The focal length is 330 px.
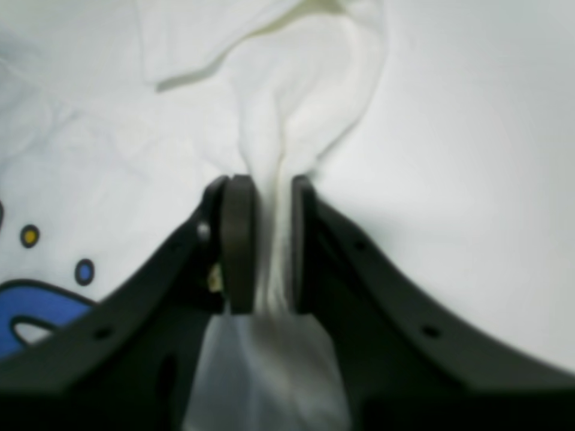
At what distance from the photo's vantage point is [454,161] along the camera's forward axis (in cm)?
12.1

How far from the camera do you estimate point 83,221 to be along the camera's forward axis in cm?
13.5

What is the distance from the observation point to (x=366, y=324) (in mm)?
71

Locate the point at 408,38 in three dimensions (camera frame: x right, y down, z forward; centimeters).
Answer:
(4.6, -6.7, 12.7)

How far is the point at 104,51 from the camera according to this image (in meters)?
0.150

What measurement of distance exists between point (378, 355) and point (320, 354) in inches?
1.97

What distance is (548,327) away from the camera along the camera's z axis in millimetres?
111

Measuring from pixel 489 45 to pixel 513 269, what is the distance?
80mm

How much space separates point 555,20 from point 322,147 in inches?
3.65

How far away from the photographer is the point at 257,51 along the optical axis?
0.414ft

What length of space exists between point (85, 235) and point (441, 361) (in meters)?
0.138

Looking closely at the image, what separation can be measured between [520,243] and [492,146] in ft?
0.114

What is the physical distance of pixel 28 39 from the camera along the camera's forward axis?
0.160 metres

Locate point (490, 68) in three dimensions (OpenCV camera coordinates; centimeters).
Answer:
(7.3, -5.3, 12.1)

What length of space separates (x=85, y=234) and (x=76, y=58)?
0.291 feet

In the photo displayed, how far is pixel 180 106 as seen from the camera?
0.131 m

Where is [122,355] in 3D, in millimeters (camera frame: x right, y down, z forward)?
(-27, 23, 53)

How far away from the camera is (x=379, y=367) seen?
0.067 meters
